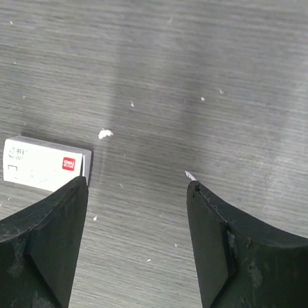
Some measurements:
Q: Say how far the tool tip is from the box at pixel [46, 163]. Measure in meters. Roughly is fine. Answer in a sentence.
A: The Euclidean distance from the gripper fingertips to the box at pixel [46, 163] is 0.07 m.
